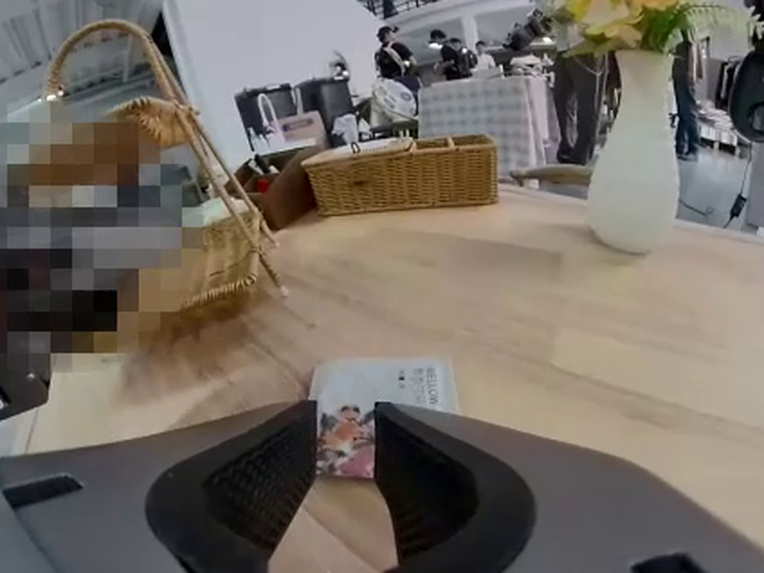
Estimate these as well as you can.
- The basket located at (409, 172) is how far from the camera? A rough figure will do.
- 398 mm
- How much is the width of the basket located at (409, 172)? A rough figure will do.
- 108 mm
